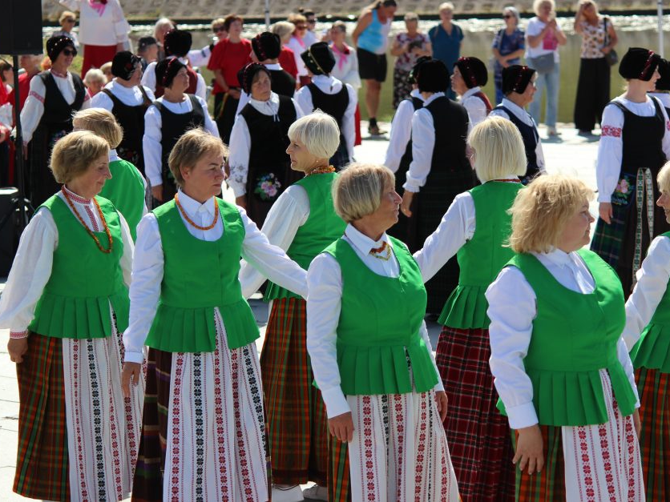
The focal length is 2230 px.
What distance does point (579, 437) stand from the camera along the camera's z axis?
638 cm

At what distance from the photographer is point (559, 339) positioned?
21.0ft

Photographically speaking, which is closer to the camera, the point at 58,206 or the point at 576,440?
the point at 576,440

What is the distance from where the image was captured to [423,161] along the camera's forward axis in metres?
14.1

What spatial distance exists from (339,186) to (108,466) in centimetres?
198

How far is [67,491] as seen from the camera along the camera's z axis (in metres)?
8.39

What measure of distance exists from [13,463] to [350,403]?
129 inches

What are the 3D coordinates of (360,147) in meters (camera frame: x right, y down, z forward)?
(0.30, -1.22, 26.29)

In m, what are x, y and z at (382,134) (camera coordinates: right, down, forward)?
(0.62, -1.50, 28.76)

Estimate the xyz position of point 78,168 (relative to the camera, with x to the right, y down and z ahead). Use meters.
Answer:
(-0.98, -0.32, 8.50)

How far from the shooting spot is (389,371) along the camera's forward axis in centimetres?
680

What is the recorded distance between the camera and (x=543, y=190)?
651cm

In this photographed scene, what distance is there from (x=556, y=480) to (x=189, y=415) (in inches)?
61.8

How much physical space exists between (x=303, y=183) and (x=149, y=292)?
5.36ft

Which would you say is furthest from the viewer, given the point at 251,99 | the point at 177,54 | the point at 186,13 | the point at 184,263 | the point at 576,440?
the point at 186,13

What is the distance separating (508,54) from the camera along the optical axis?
27.5 meters

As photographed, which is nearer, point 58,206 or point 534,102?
point 58,206

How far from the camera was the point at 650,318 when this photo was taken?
25.0 ft

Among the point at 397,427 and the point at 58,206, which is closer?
the point at 397,427

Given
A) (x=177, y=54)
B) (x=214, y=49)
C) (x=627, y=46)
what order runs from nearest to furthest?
(x=177, y=54), (x=214, y=49), (x=627, y=46)

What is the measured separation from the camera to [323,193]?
8.98 meters

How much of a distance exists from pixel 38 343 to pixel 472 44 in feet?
120

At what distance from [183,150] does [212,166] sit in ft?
0.38
